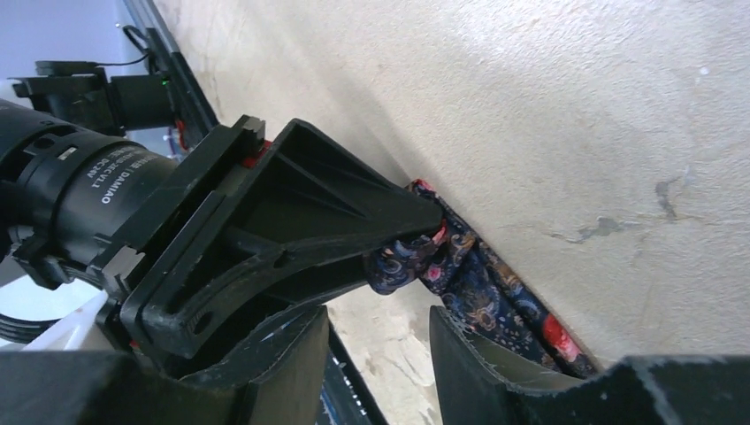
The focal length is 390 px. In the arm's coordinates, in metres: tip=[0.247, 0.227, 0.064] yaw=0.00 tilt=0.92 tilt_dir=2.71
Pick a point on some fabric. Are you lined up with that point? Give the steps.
Fabric: pixel (451, 260)
Going straight down, the gripper lands at: (458, 268)
Error right in the picture: about -0.004 m
Error up in the picture: about 0.002 m
Picture right, in the arm's axes = (cos(yaw), sin(yaw)) = (cos(0.00), sin(0.00)) = (1.000, 0.000)
Picture up, in the arm's axes = (-sin(yaw), cos(yaw)) = (0.000, 1.000)
Move = error right * picture right + error up * picture up = -0.004 * (1.000, 0.000) + 0.002 * (0.000, 1.000) = (-0.004, 0.002) m
New position = tip + move = (0.247, 0.227) + (-0.004, 0.002) = (0.243, 0.229) m
Distance to move = sqrt((-0.004)^2 + 0.002^2) = 0.004 m
Lined up (within 0.02 m)? 0.004 < 0.02, so yes
